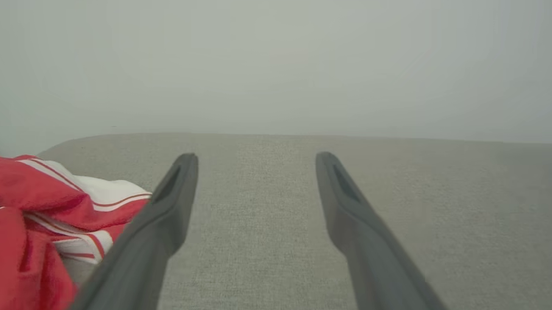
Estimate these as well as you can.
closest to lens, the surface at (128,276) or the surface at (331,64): the surface at (128,276)
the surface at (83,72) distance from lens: 59.5 centimeters
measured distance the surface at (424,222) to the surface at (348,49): 39.1 centimeters
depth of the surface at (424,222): 30.5 centimeters
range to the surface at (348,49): 58.2 centimeters
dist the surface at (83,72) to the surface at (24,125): 21.5 centimeters
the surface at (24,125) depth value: 65.1 centimeters
